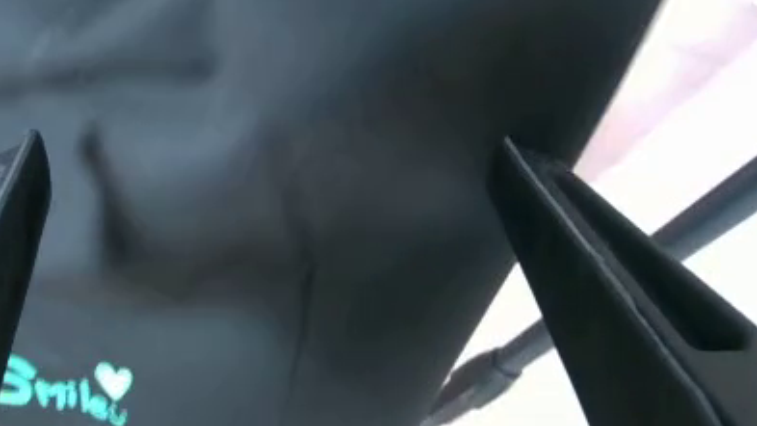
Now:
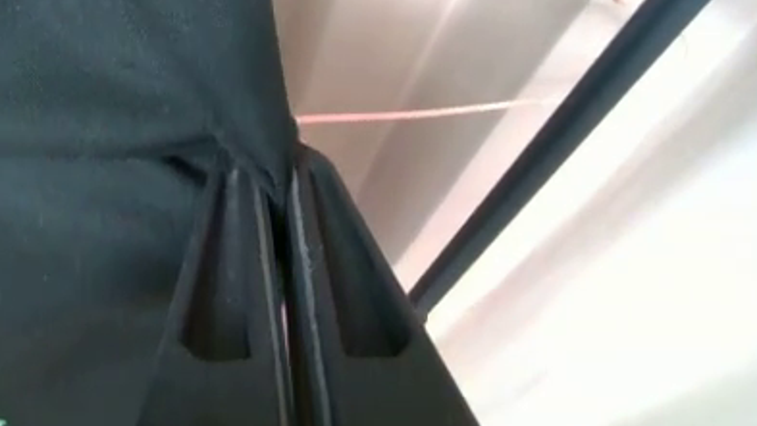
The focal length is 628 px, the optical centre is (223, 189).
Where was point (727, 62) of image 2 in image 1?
out of view
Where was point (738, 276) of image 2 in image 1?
out of view
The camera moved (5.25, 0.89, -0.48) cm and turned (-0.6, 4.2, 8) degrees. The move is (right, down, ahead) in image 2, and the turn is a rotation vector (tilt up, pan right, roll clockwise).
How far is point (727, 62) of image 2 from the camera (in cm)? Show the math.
In image 1: out of view, so can't triangulate
Depth by eye ~ 51.7 cm
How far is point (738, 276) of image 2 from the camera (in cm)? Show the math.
In image 1: out of view, so can't triangulate
Depth by eye ~ 57.3 cm
